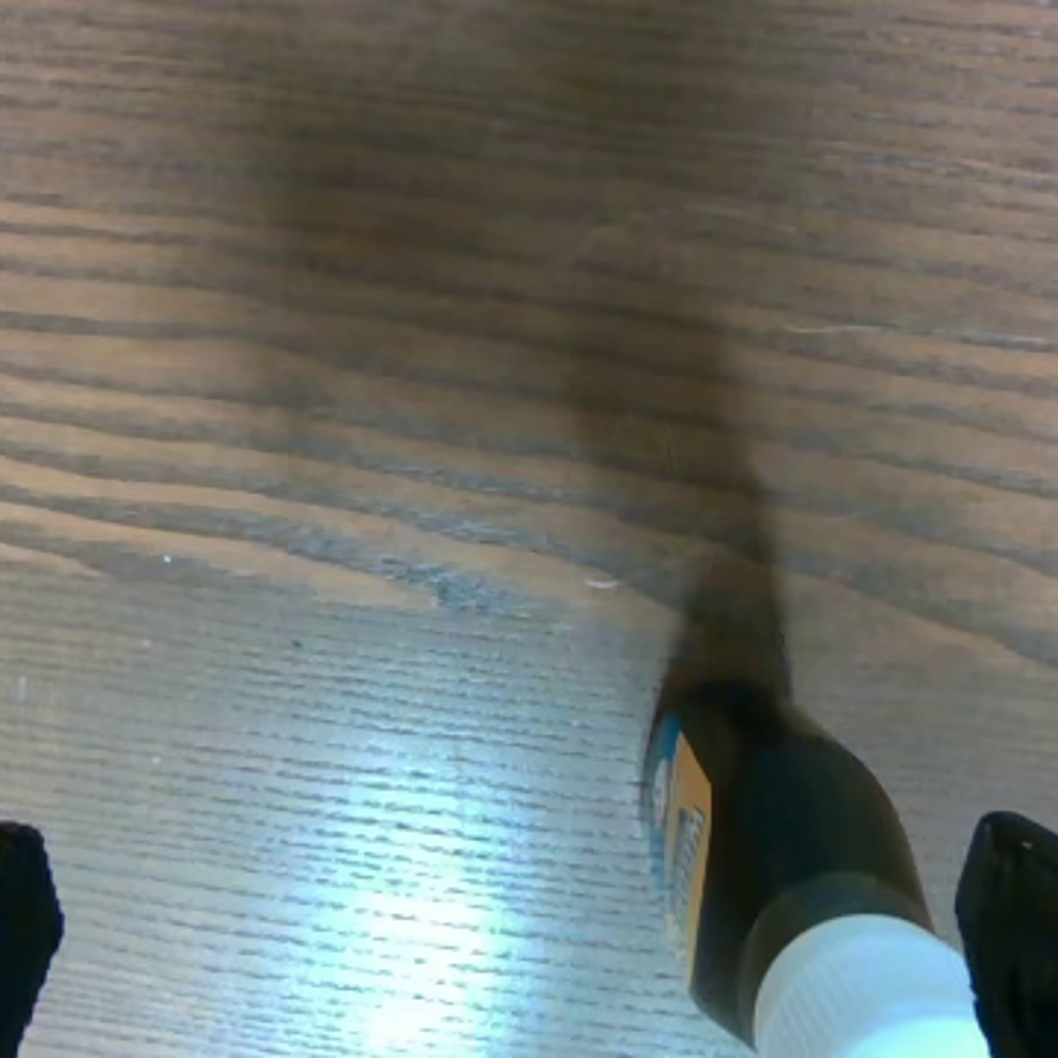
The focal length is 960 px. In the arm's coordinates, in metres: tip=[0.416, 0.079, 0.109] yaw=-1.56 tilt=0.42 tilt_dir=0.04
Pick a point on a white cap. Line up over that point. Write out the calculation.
White cap: at (865, 997)
Going straight down, the gripper lands at: (487, 660)
Gap right in the image ≈ 0.044 m
Gap up in the image ≈ -0.018 m
Image right, in the arm's axes = (cos(yaw), sin(yaw)) = (cos(-1.56), sin(-1.56)) = (0.011, -1.000)
Image up, in the arm's axes = (-sin(yaw), cos(yaw)) = (1.000, 0.011)
Move = gap right × image right + gap up × image up = 0.044 × (0.011, -1.000) + (-0.018) × (1.000, 0.011) = (-0.018, -0.044) m
New position = tip + move = (0.416, 0.079) + (-0.018, -0.044) = (0.398, 0.035) m
Distance to move = √((-0.018)² + (-0.044)²) = 0.048 m
Lined up already (within 0.02 m)? 0.048 ≥ 0.02, so no
